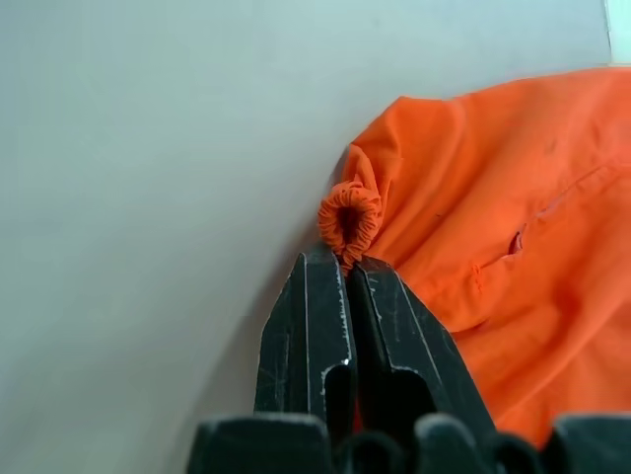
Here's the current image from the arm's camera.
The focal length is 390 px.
depth at the shorts at (493,247):
12.6 cm
distant one of the spot at (364,316), the spot at (528,157):
the spot at (528,157)
range delta the spot at (474,164) minus the spot at (366,293):
5.8 cm
camera range to the spot at (285,333):
6.5 cm
